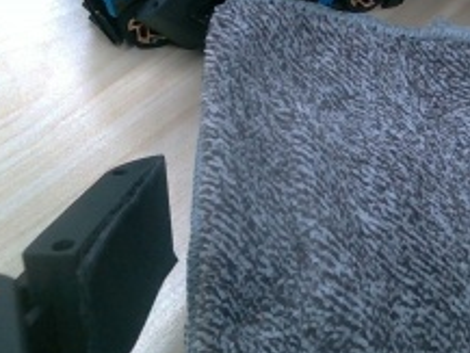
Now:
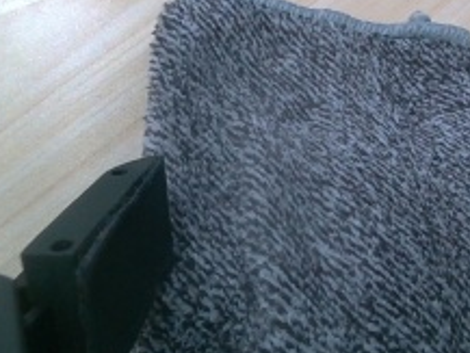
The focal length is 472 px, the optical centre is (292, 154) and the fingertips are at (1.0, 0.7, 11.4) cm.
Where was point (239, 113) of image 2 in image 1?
[285, 101]
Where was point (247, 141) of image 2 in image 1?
[294, 124]
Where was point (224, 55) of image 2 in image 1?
[270, 51]
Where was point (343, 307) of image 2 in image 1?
[383, 264]
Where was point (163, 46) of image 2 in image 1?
[218, 41]
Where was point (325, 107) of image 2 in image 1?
[360, 98]
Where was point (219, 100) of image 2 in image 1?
[267, 90]
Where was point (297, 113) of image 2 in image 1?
[334, 104]
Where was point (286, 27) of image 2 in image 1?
[324, 28]
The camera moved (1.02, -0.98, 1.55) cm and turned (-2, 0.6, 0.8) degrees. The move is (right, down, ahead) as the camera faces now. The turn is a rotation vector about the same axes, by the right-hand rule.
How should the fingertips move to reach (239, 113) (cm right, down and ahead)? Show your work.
Same point in image 1: (285, 101)
Lens distortion: small
With the camera's turn undone = (285, 101) rotated by (2, -0.6, -0.8) degrees = (279, 84)
Parallax in x = 279 - 239 = 40 px
Pixels from centre = 279 - 292 = -13 px
Depth = (focal length × move right - pixels from centre × move ahead) / parallax = (472 × 1.02 - (-13) × 1.55) / 40 = (481.44 - (-20.15)) / 40 = 501.59 / 40 = 12.5 cm
Right of the camera = (x - centre x) × depth / focal length = (239 - 292) × 12.5 / 472 = -1.4 cm
Down from the camera = (y - centre y) × depth / focal length = (113 - 154) × 12.5 / 472 = -1.1 cm
Offset = (right, down, depth) - fingertips = (-1.4, -1.1, 12.5) - (1.0, 0.7, 11.4) = (-2.4, -1.8, 1.1) cm
Would the fingertips close on that exact spot? no
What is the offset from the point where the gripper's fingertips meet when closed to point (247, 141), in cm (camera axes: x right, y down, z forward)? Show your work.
Same point in image 1: (294, 124)
Lens distortion: small
With the camera's turn undone = (294, 124) rotated by (2, -0.6, -0.8) degrees = (289, 107)
Parallax in x = 289 - 247 = 42 px
Pixels from centre = 289 - 292 = -3 px
Depth = (focal length × move right - pixels from centre × move ahead) / parallax = (472 × 1.02 - (-3) × 1.55) / 42 = (481.44 - (-4.65)) / 42 = 486.09 / 42 = 11.6 cm
Right of the camera = (x - centre x) × depth / focal length = (247 - 292) × 11.6 / 472 = -1.1 cm
Down from the camera = (y - centre y) × depth / focal length = (141 - 154) × 11.6 / 472 = -0.3 cm
Offset = (right, down, depth) - fingertips = (-1.1, -0.3, 11.6) - (1.0, 0.7, 11.4) = (-2.1, -1.0, 0.2) cm
Would the fingertips close on that exact spot? maybe
